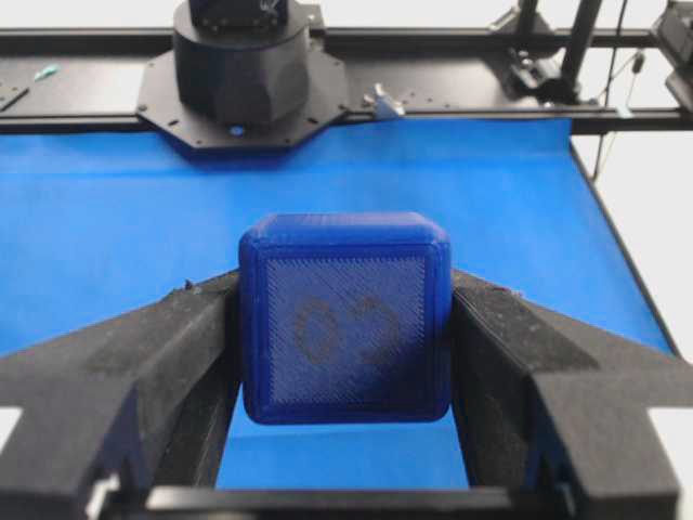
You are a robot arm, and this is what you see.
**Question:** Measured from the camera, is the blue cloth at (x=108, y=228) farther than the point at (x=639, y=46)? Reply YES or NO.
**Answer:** NO

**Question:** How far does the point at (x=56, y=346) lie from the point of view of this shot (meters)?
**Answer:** 0.103 m, roughly.

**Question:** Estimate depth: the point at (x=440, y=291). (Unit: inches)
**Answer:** 5.1 in or so.

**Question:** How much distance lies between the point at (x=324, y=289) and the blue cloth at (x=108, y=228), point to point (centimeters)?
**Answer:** It's about 46.7 cm.

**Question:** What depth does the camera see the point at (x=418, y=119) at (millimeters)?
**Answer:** Around 641 mm.

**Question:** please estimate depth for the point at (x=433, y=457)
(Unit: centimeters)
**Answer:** Estimated at 43.9 cm.

